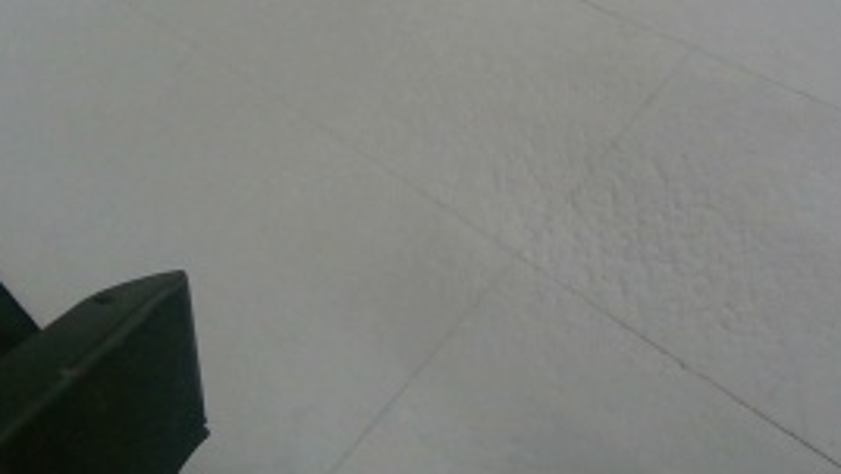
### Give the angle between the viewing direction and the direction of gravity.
Roughly 32°

